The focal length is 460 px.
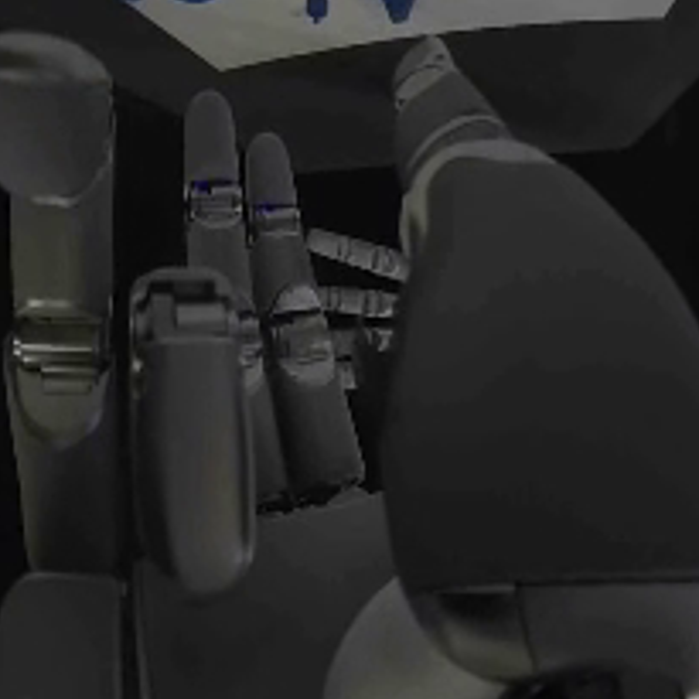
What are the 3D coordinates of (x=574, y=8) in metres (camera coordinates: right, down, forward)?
(0.160, -0.186, 0.258)

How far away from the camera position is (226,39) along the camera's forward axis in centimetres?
31.2

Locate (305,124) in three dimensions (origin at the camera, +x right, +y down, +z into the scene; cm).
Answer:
(-5.5, -21.7, 52.4)

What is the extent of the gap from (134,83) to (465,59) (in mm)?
316

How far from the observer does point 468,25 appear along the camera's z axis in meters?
0.293

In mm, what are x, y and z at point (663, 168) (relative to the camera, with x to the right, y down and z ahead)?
(900, -377, 1076)

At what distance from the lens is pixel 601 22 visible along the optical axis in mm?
275

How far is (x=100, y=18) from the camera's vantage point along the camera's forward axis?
27.1 centimetres

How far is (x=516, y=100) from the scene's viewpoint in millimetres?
440

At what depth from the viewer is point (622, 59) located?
334mm

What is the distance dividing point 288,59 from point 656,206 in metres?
1.185

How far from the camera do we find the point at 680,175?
106.7 centimetres

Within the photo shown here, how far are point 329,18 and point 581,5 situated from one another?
183mm

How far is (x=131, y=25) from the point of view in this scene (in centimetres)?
28.5

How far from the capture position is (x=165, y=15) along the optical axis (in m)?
0.274
